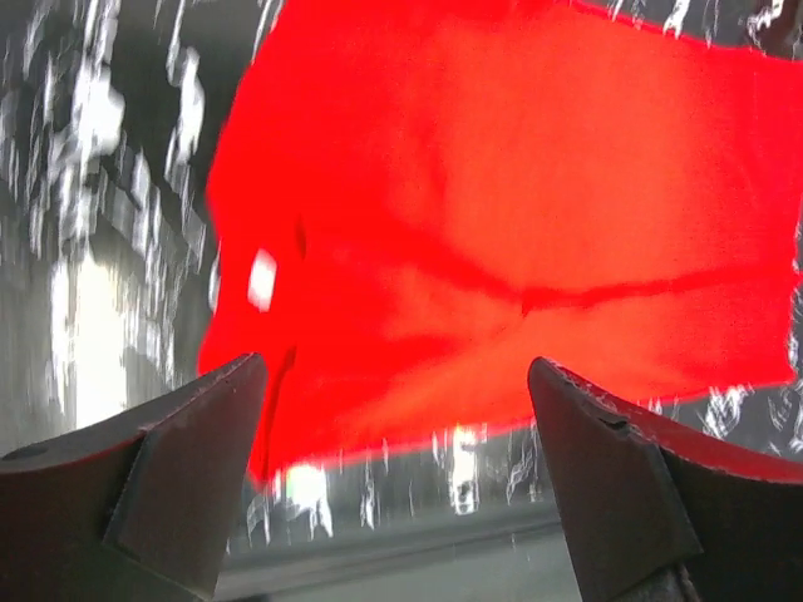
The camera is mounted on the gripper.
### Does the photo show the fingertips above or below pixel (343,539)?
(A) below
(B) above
(B) above

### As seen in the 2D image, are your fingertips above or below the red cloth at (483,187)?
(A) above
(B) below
(B) below

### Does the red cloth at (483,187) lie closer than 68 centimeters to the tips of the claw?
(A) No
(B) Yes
(B) Yes

